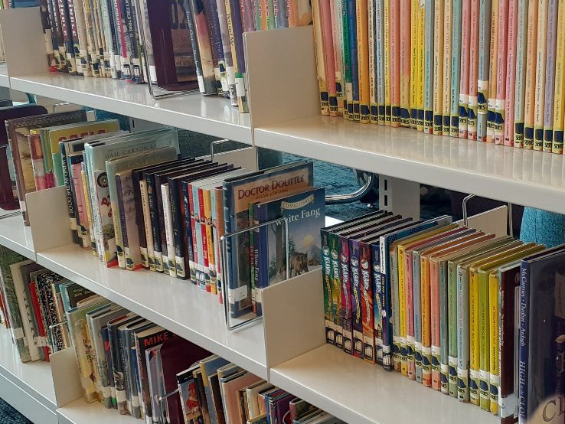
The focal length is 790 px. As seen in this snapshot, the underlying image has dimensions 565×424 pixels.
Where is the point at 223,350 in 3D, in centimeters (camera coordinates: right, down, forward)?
(-11, 27, 153)

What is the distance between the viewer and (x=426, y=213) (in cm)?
178

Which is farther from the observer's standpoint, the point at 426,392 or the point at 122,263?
the point at 122,263

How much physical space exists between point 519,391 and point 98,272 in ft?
3.97

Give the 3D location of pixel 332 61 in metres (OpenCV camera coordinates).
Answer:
(0.09, -0.26, 1.38)

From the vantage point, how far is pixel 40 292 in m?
2.38

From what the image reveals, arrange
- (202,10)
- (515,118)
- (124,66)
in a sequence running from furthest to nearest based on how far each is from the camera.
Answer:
(124,66), (202,10), (515,118)

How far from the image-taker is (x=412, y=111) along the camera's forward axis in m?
1.27

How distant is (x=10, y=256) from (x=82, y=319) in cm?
47

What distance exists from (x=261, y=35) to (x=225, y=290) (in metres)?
0.52

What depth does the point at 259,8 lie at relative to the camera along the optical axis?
145cm

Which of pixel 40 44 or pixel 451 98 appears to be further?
pixel 40 44

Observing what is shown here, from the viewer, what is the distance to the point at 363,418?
48.1 inches

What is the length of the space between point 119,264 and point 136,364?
0.25m

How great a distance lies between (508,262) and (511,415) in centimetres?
23

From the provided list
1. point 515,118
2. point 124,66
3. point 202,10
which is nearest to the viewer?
point 515,118

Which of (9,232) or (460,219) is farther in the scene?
(9,232)

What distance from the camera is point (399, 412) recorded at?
1.22m

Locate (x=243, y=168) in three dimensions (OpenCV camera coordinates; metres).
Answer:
(-0.09, -0.11, 1.96)

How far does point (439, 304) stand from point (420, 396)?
164 mm

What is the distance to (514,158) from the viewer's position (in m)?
1.06

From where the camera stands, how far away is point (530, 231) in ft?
5.70

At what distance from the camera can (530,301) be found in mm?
1000
